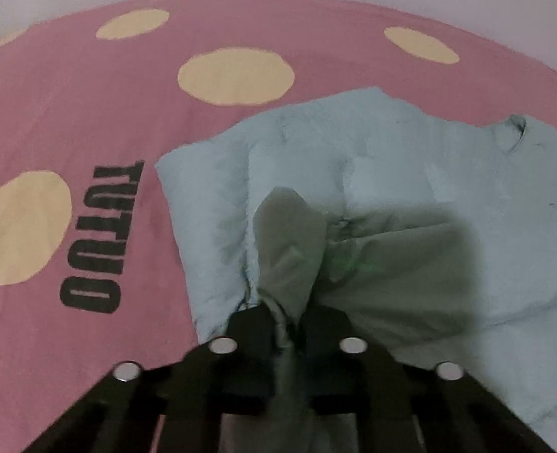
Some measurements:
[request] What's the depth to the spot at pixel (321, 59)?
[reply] Approximately 287 millimetres.
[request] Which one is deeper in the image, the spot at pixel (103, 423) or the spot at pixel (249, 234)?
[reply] The spot at pixel (249, 234).
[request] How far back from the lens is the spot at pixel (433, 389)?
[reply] Approximately 63 millimetres.
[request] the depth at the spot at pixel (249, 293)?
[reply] Approximately 131 millimetres.
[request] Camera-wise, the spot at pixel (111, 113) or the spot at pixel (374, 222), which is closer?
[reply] The spot at pixel (374, 222).
